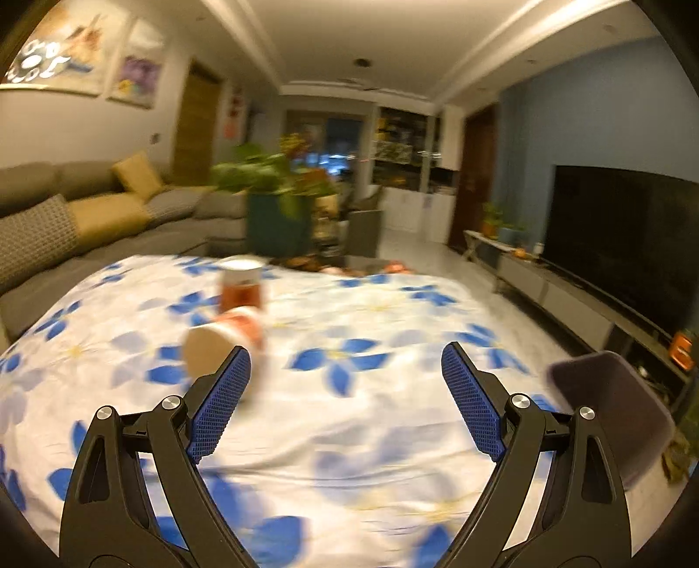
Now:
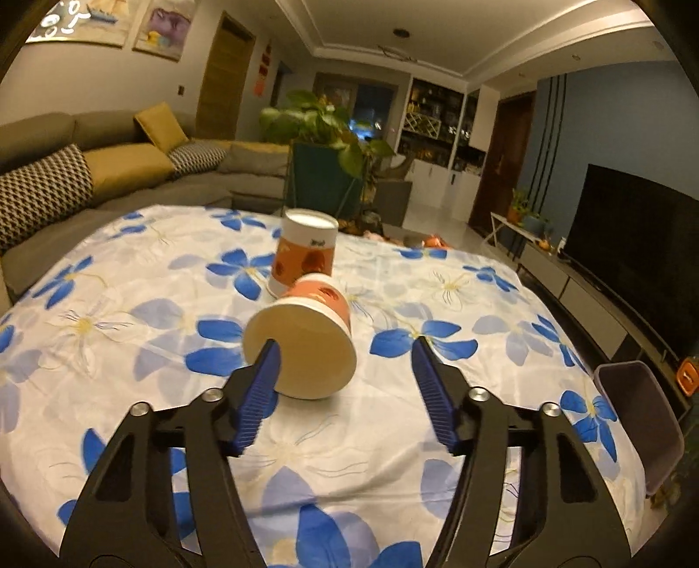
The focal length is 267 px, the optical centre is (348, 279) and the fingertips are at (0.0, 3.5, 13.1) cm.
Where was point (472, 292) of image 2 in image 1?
[400, 310]
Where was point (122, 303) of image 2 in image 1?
[103, 335]
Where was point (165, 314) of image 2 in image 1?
[135, 343]
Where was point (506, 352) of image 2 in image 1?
[416, 361]
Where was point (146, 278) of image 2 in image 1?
[122, 317]
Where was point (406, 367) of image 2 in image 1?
[317, 378]
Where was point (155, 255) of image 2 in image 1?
[130, 299]
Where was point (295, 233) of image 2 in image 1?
[229, 275]
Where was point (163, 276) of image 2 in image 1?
[135, 315]
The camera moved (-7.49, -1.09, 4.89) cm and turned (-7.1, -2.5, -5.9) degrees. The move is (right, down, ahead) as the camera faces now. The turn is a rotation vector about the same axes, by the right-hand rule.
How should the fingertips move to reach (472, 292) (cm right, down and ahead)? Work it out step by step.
Match in image 1: (400, 310)
Lens distortion: too large to triangulate
Depth by eye ≈ 32.4 cm
Right of the camera ≈ 16.3 cm
Down from the camera ≈ 1.7 cm
Offset = (right, down, depth) - fingertips = (16.3, 1.7, 32.4) - (0.0, 3.5, 13.1) = (16.3, -1.8, 19.3) cm
Would the fingertips close on that exact spot? no
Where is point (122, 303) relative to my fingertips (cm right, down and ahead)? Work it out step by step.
Match in image 1: (103, 335)
Lens distortion: too large to triangulate
Depth by eye ≈ 17.1 cm
Right of the camera ≈ -20.0 cm
Down from the camera ≈ 2.1 cm
Offset = (right, down, depth) - fingertips = (-20.0, 2.1, 17.1) - (0.0, 3.5, 13.1) = (-20.0, -1.4, 4.0) cm
Would the fingertips close on that exact spot? no
